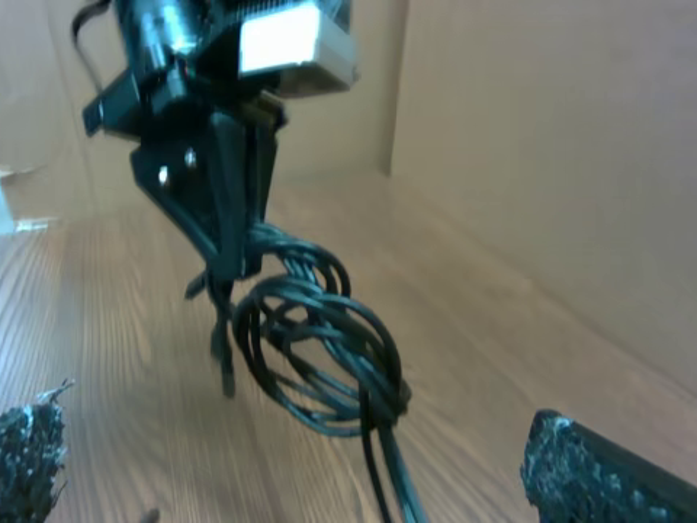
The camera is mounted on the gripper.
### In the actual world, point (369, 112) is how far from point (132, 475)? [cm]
84

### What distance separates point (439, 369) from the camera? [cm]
56

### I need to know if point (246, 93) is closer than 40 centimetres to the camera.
Yes.

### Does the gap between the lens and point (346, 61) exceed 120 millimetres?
Yes.

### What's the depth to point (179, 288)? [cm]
68

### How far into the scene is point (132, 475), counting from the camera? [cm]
42

